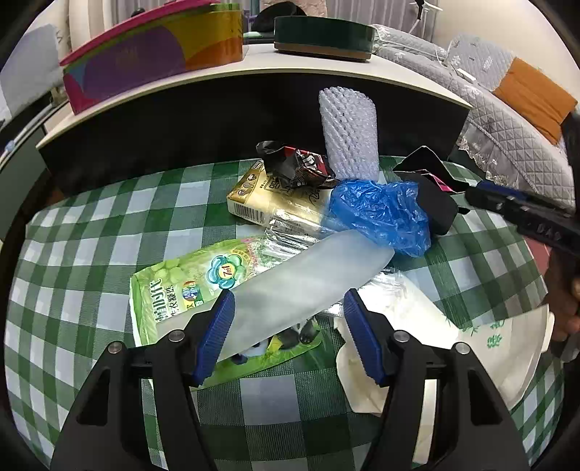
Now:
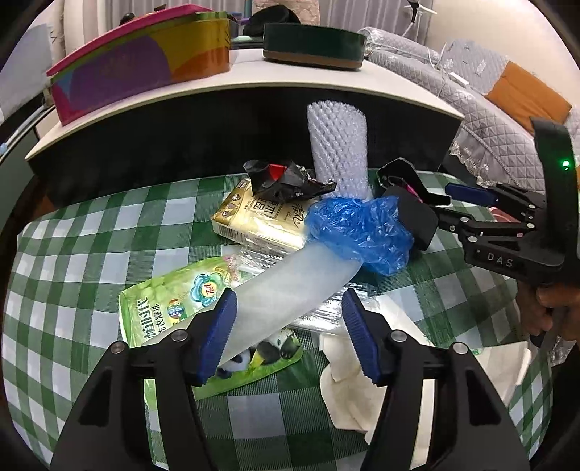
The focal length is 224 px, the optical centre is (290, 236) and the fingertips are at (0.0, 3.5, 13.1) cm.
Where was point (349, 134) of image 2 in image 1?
[360, 118]
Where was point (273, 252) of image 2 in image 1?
[289, 230]
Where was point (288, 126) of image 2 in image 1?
[300, 111]
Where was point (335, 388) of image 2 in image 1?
[352, 368]
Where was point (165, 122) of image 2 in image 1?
[180, 107]
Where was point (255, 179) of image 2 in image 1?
[269, 160]
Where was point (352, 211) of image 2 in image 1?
[373, 195]
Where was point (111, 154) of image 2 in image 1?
[124, 140]
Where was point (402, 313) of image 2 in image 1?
[419, 292]
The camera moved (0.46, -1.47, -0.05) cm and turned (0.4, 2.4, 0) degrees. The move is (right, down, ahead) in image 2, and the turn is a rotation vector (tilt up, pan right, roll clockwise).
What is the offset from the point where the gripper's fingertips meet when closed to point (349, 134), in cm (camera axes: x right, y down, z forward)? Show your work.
Match in image 1: (360, 118)
Lens distortion: too large to triangulate
Estimated depth ≈ 17.4 cm
Right of the camera ≈ 5.1 cm
Down from the camera ≈ -8.8 cm
Offset = (right, down, depth) - fingertips = (5.1, -8.8, 17.4) - (0.0, 3.5, 13.1) = (5.1, -12.3, 4.3) cm
Would the fingertips close on that exact spot? no
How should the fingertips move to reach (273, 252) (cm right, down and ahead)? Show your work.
Match in image 1: (289, 230)
Lens distortion: small
Corrected for the turn = (289, 230) rotated by (-0.4, -2.4, 0) degrees = (280, 232)
Shift in y = 232 - 252 = -20 px
Pixels from centre = 232 - 236 = -4 px
Depth = (focal length × move down - pixels from centre × move ahead) / shift = (224 × (-1.47) - (-4) × (-0.05)) / (-20) = (-329.28 - 0.2) / (-20) = -329.48 / (-20) = 16.5 cm
Right of the camera = (x - centre x) × depth / focal length = (273 - 290) × 16.5 / 224 = -1.3 cm
Down from the camera = (y - centre y) × depth / focal length = (252 - 236) × 16.5 / 224 = 1.2 cm
Offset = (right, down, depth) - fingertips = (-1.3, 1.2, 16.5) - (0.0, 3.5, 13.1) = (-1.3, -2.3, 3.4) cm
Would the fingertips close on that exact spot? no
